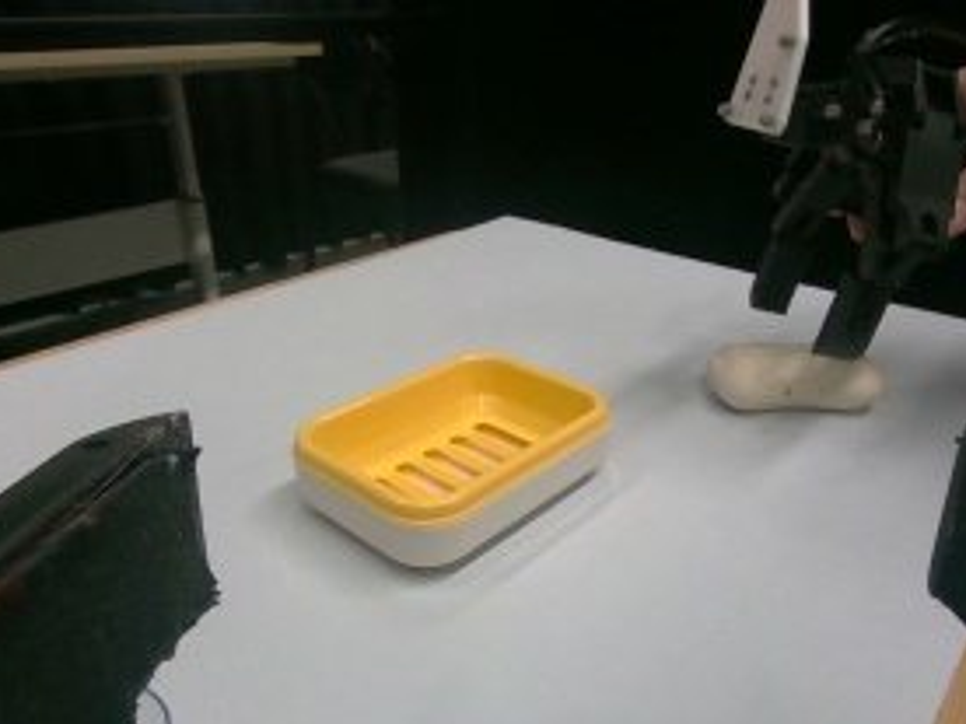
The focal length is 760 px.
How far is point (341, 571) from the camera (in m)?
0.302
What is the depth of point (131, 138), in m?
2.178
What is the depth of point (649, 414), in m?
0.422
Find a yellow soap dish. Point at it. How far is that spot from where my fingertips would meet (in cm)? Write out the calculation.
Where the fingertips would meet: at (566, 463), depth ≈ 11.2 cm
Yellow soap dish: at (442, 456), depth ≈ 35.9 cm
Forward = object depth - fingertip depth = 35.9 - 11.2 = 24.7 cm
Right of the fingertips ≈ -3.5 cm
Down from the fingertips ≈ 1.1 cm
Total distance = sqrt(forward^2 + right^2 + down^2) = sqrt(24.7^2 + (-3.5)^2 + 1.1^2) = 25.0 cm
